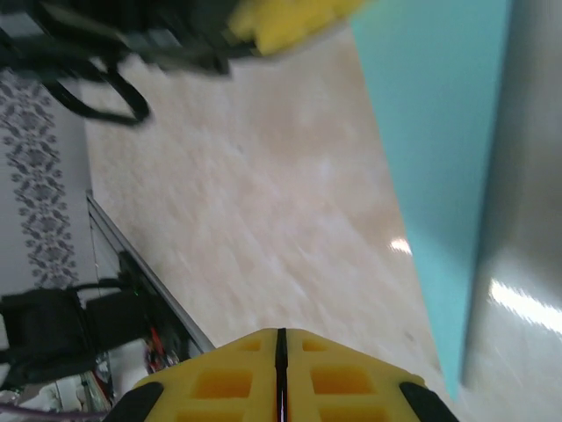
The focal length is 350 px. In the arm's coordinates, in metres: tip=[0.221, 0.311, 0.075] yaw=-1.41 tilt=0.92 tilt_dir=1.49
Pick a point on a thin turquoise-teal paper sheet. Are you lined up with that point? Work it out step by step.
Thin turquoise-teal paper sheet: at (432, 53)
Spot straight below the gripper: (416, 279)
Offset right in the image ≈ -0.001 m
Offset up in the image ≈ 0.080 m
Image right, in the arm's axes = (cos(yaw), sin(yaw)) = (cos(-1.41), sin(-1.41)) = (0.160, -0.987)
Image up, in the arm's axes = (-sin(yaw), cos(yaw)) = (0.987, 0.160)
Move = offset right * image right + offset up * image up = -0.001 * (0.160, -0.987) + 0.080 * (0.987, 0.160) = (0.079, 0.014) m
Target = tip + move = (0.221, 0.311) + (0.079, 0.014) = (0.300, 0.325) m
Distance to move = sqrt(0.079^2 + 0.014^2) = 0.080 m
Lined up (within 0.02 m)? 0.080 >= 0.02, so no
